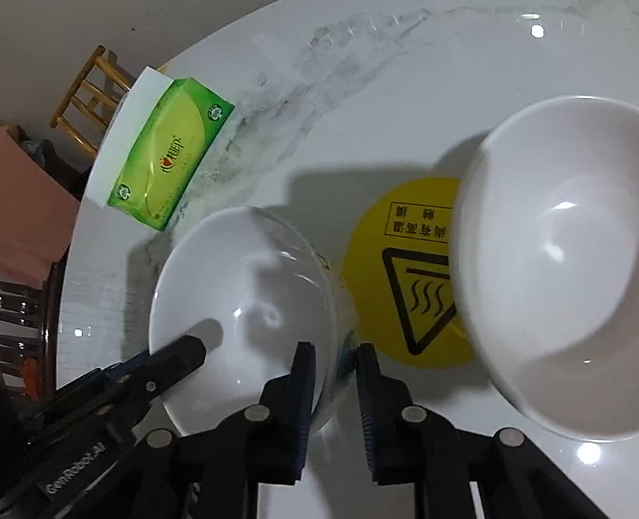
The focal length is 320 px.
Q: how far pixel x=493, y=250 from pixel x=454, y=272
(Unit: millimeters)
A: 27 mm
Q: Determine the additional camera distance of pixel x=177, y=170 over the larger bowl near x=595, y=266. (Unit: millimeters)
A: 145 mm
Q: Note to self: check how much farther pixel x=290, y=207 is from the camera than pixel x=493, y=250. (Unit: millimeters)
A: 105 mm
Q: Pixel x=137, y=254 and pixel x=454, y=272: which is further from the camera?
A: Pixel x=137, y=254
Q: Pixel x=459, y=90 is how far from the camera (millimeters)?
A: 166 mm
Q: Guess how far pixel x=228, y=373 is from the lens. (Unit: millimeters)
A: 174 mm
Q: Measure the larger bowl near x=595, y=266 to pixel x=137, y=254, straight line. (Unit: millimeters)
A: 379 mm
